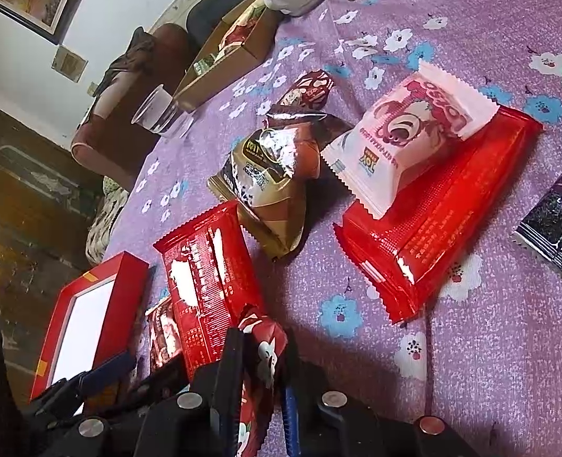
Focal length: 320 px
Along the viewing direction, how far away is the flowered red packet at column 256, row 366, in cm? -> Looks like 10 cm.
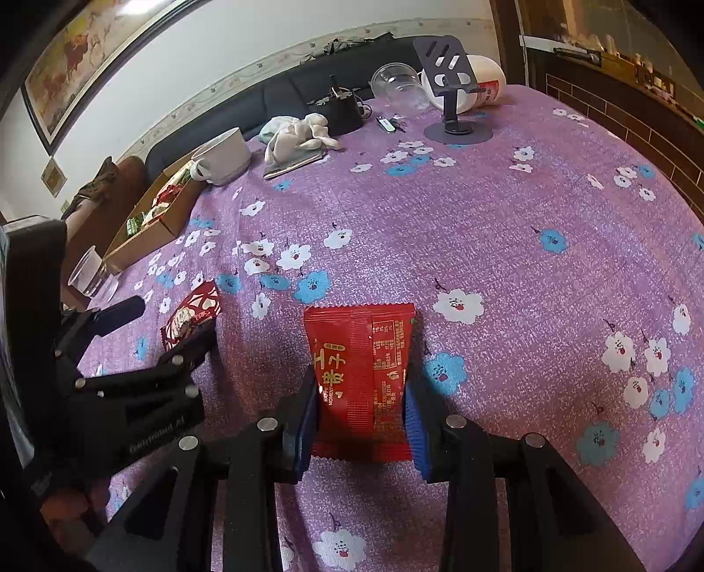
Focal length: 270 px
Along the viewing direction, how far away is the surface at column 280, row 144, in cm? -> Looks like 27 cm.
